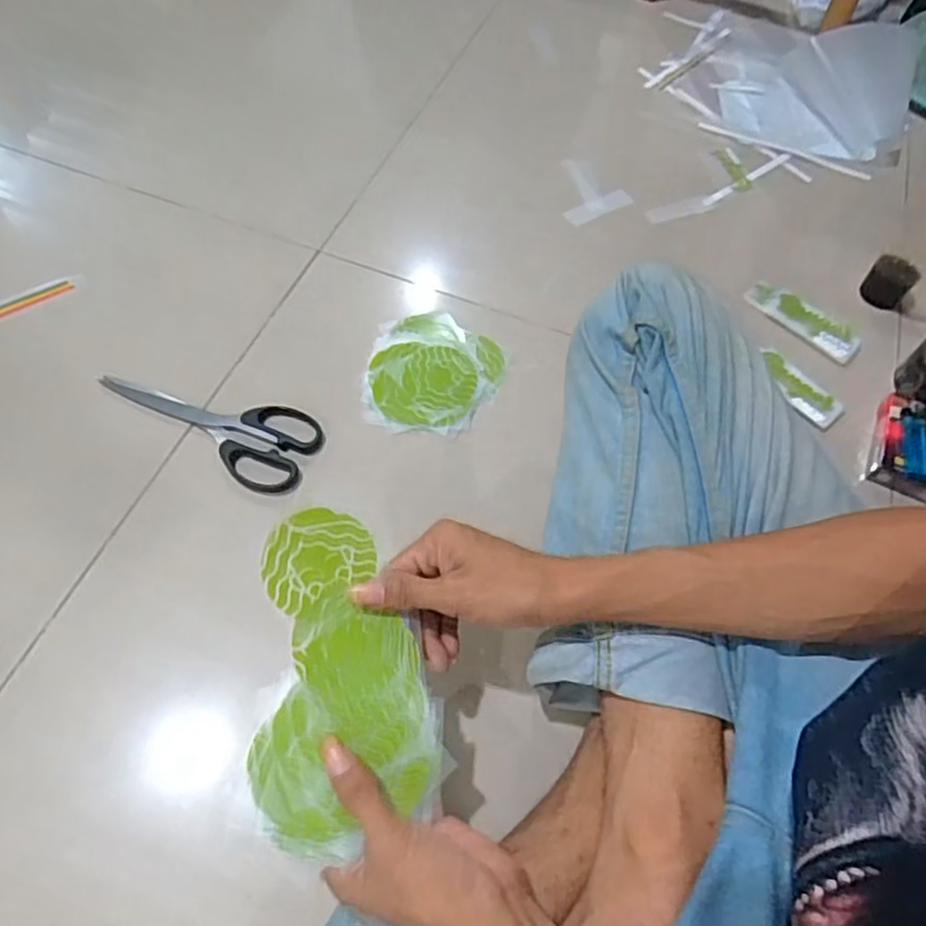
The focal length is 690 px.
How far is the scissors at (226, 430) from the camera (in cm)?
59.4
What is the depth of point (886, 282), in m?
0.715
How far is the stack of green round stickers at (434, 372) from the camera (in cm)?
63.2
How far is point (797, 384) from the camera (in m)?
0.659
